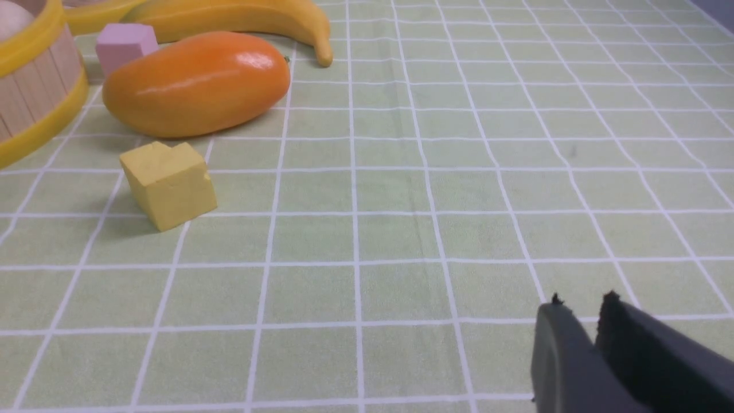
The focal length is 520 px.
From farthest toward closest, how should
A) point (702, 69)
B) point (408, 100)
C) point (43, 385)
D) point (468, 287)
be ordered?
point (702, 69), point (408, 100), point (468, 287), point (43, 385)

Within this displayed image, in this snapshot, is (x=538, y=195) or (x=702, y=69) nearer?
(x=538, y=195)

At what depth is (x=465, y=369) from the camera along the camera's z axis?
0.775 feet

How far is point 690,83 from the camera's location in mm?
433

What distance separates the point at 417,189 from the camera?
32.6 cm

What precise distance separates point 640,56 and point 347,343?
38.8 cm

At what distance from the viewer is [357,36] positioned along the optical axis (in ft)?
1.572

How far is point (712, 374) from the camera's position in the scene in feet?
0.275

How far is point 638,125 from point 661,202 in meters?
0.085

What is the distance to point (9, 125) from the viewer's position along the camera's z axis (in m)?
0.322

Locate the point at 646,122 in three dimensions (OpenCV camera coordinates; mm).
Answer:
(199, -70, 389)

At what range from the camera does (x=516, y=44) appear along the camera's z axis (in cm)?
47.5

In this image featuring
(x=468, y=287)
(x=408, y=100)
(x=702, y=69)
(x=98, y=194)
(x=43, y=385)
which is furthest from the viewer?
(x=702, y=69)

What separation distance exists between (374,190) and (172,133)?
13.9 cm

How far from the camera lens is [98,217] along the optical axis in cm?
29.8

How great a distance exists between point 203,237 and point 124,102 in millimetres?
112

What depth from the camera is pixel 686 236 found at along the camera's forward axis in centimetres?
30.2

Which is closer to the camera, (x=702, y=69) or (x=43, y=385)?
(x=43, y=385)

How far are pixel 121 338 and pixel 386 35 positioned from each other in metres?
0.350

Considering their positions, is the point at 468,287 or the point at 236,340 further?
the point at 468,287

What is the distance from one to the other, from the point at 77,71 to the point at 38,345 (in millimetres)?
225

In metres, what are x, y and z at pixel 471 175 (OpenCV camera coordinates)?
(0.061, -0.027, 0.338)

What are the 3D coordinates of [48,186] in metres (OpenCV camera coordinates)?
(-0.200, -0.018, 0.317)
